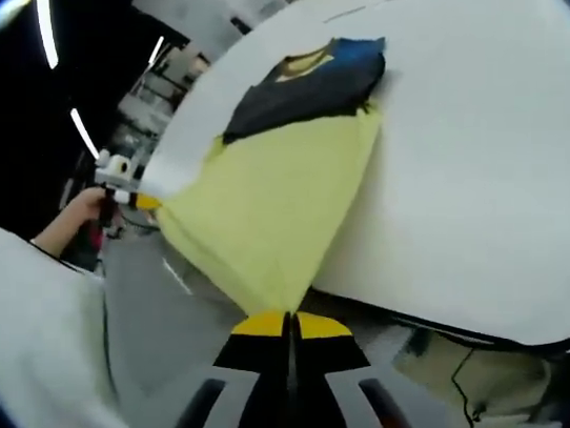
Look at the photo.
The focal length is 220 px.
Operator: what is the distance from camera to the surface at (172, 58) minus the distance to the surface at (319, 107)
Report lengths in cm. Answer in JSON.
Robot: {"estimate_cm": 428.0}
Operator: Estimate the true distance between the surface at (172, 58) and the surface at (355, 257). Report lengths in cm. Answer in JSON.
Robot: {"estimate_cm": 694.9}
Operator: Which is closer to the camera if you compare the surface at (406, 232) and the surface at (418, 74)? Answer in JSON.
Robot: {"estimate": "surface at (406, 232)"}
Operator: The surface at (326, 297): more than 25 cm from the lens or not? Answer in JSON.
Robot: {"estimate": false}
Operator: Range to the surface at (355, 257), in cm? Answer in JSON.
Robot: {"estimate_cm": 17.1}
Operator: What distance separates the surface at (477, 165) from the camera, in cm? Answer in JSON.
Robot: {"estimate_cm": 12.0}
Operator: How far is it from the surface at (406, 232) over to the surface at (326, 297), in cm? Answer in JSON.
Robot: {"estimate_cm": 8.4}
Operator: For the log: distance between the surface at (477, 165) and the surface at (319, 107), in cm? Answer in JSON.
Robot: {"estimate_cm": 18.6}
